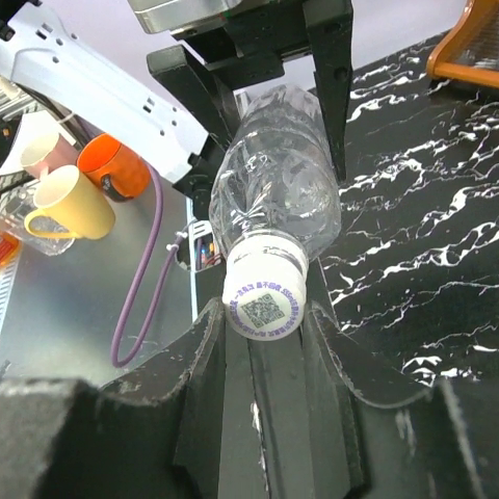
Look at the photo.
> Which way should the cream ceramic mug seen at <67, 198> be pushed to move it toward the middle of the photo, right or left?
Right
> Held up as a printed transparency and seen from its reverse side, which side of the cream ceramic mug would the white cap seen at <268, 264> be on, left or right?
Left
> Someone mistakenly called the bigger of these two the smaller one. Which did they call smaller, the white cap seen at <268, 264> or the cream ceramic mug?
The cream ceramic mug
